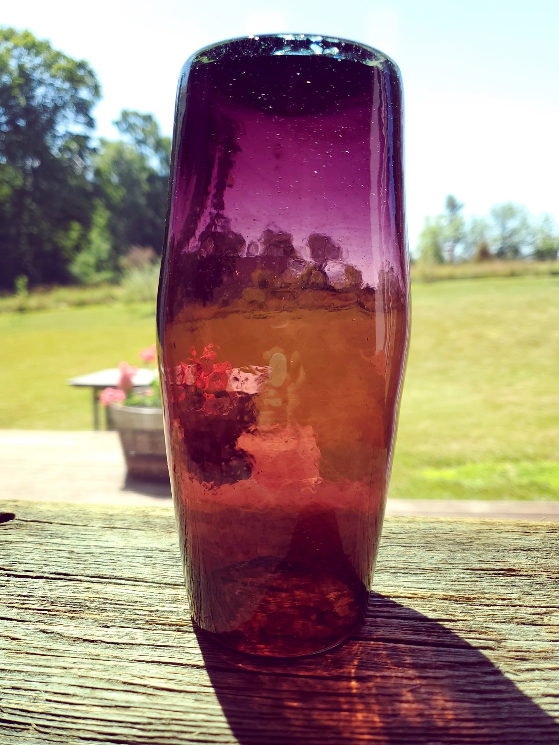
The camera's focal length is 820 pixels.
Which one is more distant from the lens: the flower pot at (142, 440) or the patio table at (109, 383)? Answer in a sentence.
As for the flower pot at (142, 440) and the patio table at (109, 383), the farther away is the patio table.
